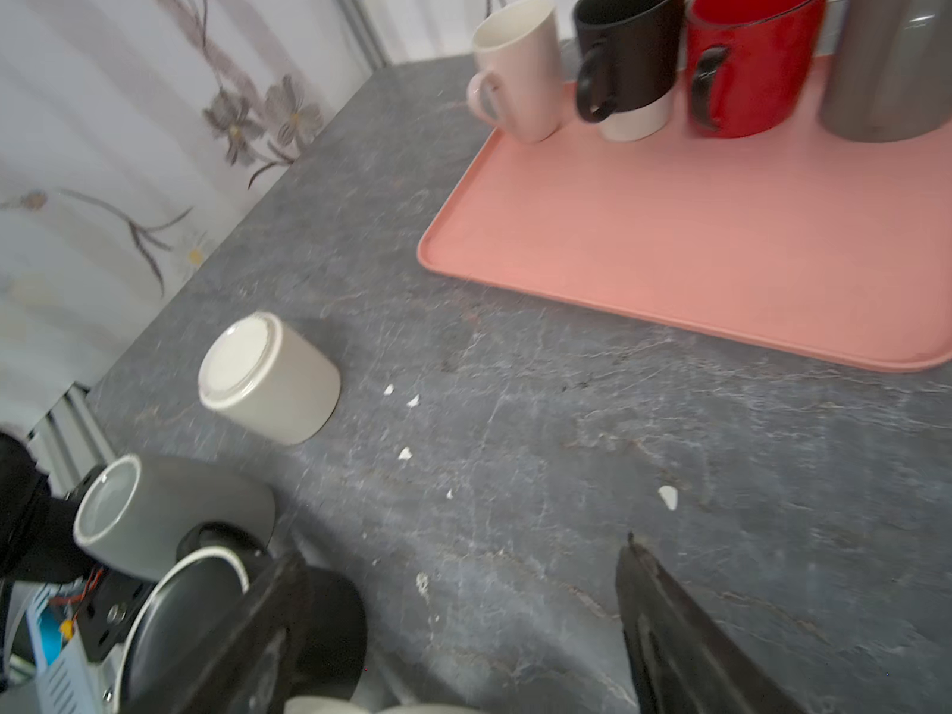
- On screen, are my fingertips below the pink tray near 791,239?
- Yes.
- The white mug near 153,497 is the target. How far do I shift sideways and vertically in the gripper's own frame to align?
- Left: 192 mm, down: 109 mm.
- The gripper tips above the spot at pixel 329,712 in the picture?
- Yes.
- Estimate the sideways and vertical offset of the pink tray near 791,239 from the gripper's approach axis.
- Right: 228 mm, up: 23 mm.
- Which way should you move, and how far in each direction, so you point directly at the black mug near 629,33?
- Right: 132 mm, up: 146 mm.
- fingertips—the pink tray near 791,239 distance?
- Around 310 mm.
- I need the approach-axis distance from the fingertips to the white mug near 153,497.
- Around 127 mm.
